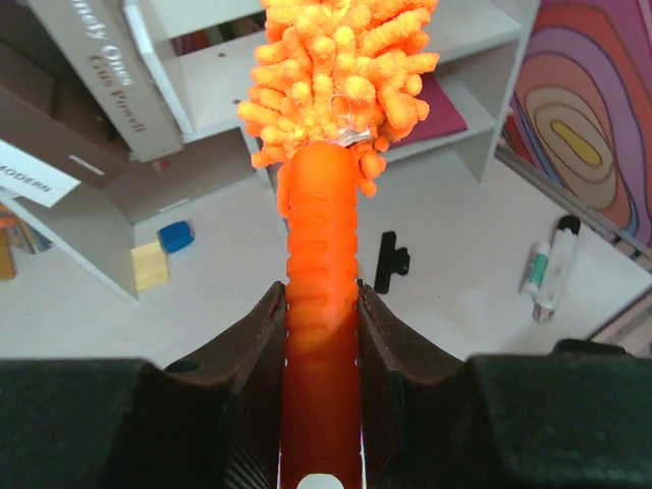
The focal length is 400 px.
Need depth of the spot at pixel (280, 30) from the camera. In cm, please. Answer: ~14.8 cm
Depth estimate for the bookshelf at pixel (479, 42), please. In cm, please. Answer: ~42.1 cm
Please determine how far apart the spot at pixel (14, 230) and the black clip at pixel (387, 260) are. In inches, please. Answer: ~23.7 in
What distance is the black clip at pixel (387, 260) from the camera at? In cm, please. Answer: ~56.5 cm
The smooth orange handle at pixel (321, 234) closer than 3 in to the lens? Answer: no
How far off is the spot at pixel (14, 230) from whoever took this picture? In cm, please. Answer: ~64.6 cm
